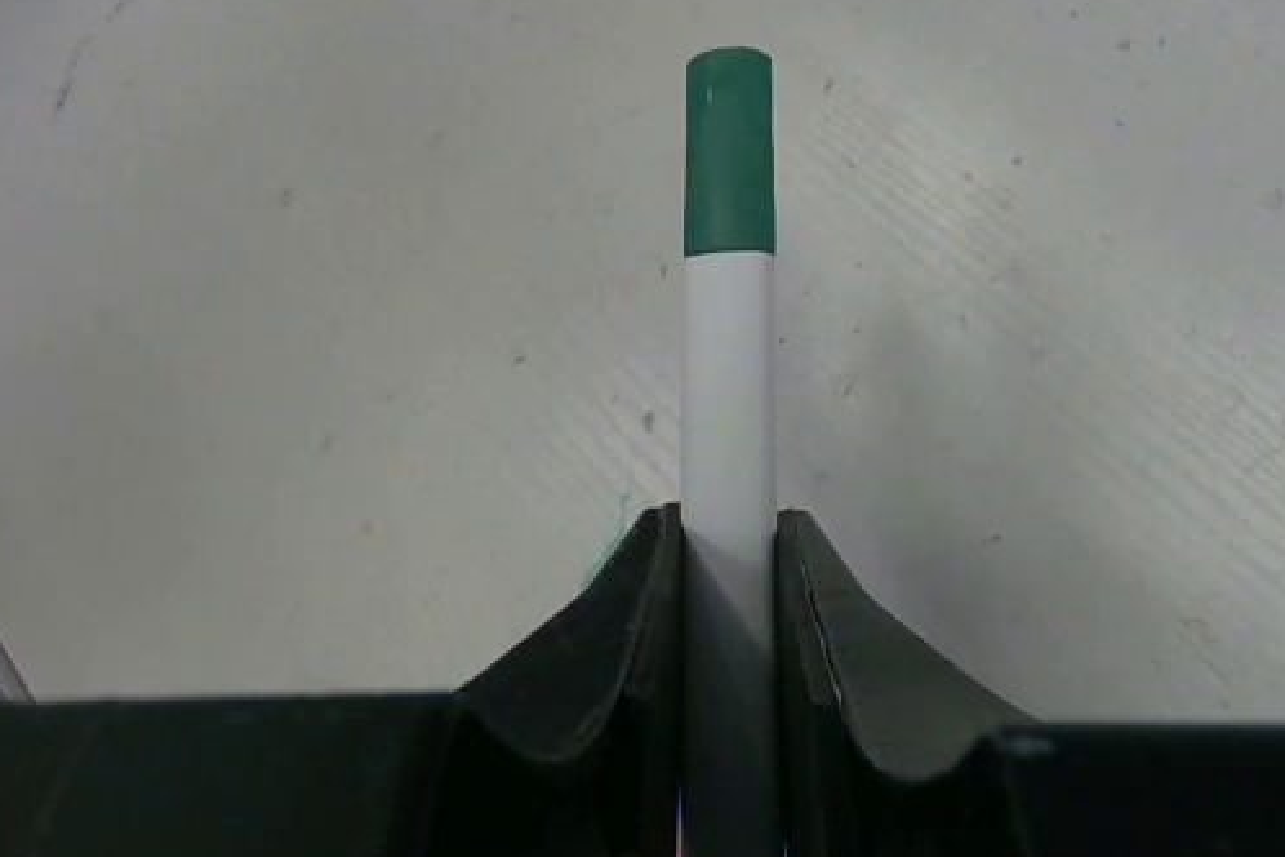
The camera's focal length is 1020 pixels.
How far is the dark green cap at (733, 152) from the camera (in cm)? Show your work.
Physical span ≈ 1.2 cm
Endpoints: (687, 152), (772, 152)
Span in pixels = 772 - 687 = 85 px
Distance from the camera = focal length · physical span / span in pixels = 1020 · 1.2 / 85 = 14.4 cm
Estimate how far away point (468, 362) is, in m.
0.241
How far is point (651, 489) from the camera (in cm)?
22.1
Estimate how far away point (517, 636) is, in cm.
22.6
